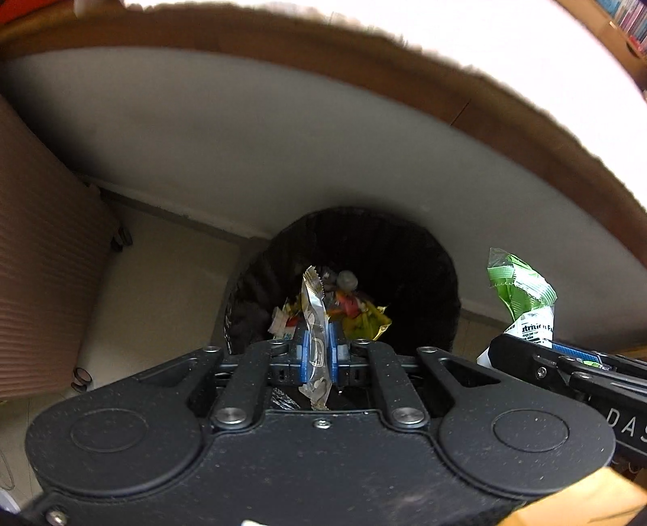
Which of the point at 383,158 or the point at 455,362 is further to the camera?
the point at 383,158

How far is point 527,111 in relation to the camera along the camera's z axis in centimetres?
14.4

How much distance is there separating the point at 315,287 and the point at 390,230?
0.260 m

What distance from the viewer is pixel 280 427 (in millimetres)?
55

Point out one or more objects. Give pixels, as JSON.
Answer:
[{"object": "silver wrapper", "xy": [315, 320]}]

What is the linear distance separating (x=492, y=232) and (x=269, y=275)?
1.016 ft

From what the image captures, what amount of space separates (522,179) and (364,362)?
10.48 inches

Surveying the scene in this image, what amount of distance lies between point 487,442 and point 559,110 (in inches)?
8.30

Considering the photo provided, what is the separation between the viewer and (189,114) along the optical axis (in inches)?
12.23

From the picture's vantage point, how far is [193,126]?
33.5cm

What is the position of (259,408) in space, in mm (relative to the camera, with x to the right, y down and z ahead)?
(-14, 35, 61)

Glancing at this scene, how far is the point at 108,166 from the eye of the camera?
0.518 metres

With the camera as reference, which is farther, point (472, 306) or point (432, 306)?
point (472, 306)

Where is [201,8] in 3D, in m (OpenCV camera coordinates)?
(-0.071, -0.147, 0.124)

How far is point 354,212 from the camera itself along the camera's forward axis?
370mm

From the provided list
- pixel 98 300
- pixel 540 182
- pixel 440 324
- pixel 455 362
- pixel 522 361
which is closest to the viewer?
pixel 455 362

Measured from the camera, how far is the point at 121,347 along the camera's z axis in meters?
0.614

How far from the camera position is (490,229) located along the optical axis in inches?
14.08
